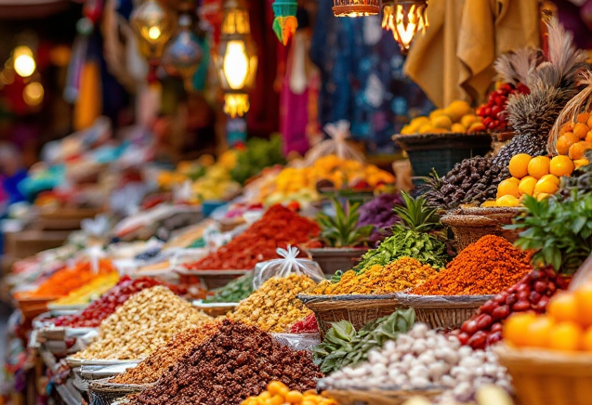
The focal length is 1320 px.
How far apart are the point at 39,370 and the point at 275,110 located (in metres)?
4.26

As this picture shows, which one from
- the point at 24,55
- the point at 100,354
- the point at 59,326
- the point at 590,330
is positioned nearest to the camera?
the point at 590,330

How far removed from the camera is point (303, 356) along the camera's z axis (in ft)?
11.9

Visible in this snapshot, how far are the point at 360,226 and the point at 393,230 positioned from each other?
746 millimetres

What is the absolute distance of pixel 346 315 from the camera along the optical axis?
3680 mm

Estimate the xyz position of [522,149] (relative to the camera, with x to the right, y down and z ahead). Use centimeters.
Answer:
(71, -17, 413)

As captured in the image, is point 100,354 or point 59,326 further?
point 59,326

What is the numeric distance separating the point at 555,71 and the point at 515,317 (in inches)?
75.6

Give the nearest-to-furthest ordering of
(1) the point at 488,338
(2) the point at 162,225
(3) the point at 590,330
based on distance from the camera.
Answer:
(3) the point at 590,330, (1) the point at 488,338, (2) the point at 162,225

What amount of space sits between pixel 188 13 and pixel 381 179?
272 cm

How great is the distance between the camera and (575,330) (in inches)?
89.3

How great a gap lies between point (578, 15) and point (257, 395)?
1.33 m

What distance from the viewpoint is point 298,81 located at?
7832mm

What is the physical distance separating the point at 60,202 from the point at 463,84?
8.35 m

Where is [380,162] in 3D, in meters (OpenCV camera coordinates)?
(0.44, -0.21, 6.85)

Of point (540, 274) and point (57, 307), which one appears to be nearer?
point (540, 274)

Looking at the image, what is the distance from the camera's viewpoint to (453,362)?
2837 mm

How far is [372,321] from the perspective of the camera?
3.62 m

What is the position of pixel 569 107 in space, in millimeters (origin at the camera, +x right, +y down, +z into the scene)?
(832, -290, 4013)

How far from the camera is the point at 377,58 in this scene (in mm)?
6641

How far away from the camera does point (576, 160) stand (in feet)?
12.4

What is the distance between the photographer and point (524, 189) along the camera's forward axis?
3.77 metres

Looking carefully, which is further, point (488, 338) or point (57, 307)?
point (57, 307)
